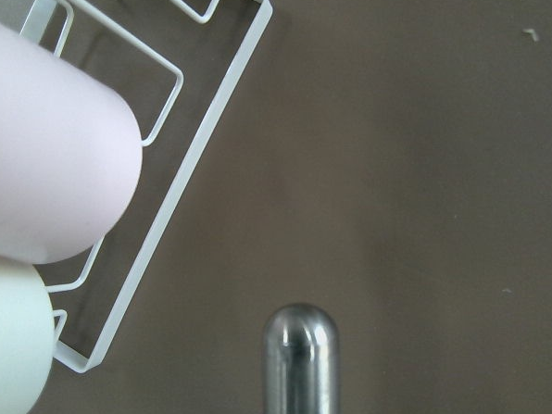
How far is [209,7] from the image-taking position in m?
0.234

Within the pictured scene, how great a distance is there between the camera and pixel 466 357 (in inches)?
8.11

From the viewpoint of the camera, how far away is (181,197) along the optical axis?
0.240 metres

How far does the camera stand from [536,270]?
0.202 metres

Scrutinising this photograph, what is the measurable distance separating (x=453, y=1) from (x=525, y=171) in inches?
3.59

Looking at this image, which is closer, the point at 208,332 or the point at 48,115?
the point at 48,115

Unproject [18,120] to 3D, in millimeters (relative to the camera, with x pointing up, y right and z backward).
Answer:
(24, -71, -118)

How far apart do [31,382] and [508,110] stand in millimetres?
234

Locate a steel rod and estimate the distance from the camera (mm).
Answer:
[299,356], 115 mm

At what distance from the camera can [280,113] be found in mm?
231

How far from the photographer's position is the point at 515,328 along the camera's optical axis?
20.3 centimetres

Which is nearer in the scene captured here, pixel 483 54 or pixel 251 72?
pixel 483 54

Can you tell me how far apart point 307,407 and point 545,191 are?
0.528 feet

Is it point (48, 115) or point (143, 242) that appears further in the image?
point (143, 242)

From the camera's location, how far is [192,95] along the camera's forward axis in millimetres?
241

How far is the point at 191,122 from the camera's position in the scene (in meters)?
0.240

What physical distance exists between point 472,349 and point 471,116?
11.2cm

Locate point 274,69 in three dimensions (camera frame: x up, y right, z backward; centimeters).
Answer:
(7.4, -0.1, -23.2)
